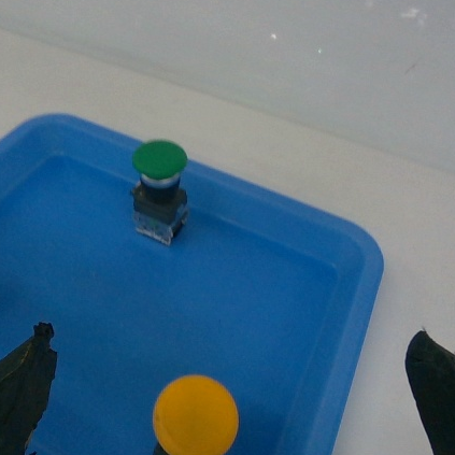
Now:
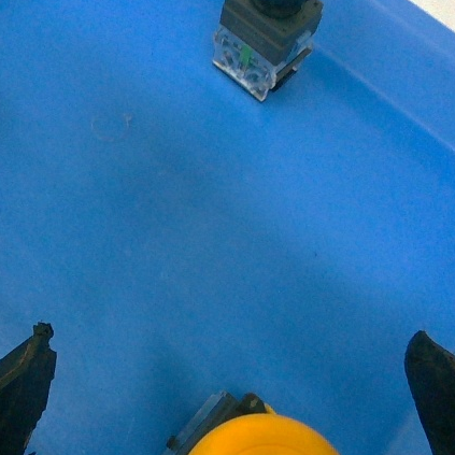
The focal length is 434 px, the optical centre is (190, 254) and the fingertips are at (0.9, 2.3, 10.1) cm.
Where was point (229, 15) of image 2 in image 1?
[138, 206]
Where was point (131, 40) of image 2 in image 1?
[87, 231]
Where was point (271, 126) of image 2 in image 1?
[178, 256]
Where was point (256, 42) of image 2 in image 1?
[155, 216]
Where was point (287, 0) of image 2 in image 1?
[166, 194]
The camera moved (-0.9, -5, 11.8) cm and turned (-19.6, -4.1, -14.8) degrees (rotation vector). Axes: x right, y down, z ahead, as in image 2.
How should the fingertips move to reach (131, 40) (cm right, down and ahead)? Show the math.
In image 1: (87, 231)
Lens distortion: small, but the parallax is too slight for a reliable depth
Estimated depth ≈ 20.7 cm
Right of the camera = (x − centre x) × depth / focal length = (131 − 190) × 20.7 / 434 = -2.8 cm
Down from the camera = (y − centre y) × depth / focal length = (40 − 254) × 20.7 / 434 = -10.2 cm
From the fingertips = (right, down, depth) − fingertips = (-2.8, -10.2, 20.7) − (0.9, 2.3, 10.1) = (-3.7, -12.5, 10.6) cm
Is that point where the fingertips would close? no
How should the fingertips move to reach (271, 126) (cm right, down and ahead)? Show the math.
In image 1: (178, 256)
Lens distortion: small
Without the rotation = (178, 256) rotated by (19.6, 4.1, 14.8) degrees = (229, 104)
Disparity in x = 229 − 271 = -42 px
Pixels from centre = 229 − 190 = 39 px
Depth = (focal length × move right − pixels from centre × move ahead) / disparity = (434 × (-0.9) − 39 × 11.8) / (-42) = (-390.6 − 460.2) / (-42) = -850.8 / (-42) = 20.3 cm
Right of the camera = (x − centre x) × depth / focal length = (271 − 190) × 20.3 / 434 = 3.8 cm
Down from the camera = (y − centre y) × depth / focal length = (126 − 254) × 20.3 / 434 = -6.0 cm
From the fingertips = (right, down, depth) − fingertips = (3.8, -6.0, 20.3) − (0.9, 2.3, 10.1) = (2.9, -8.3, 10.2) cm
Is that point where the fingertips would close? no
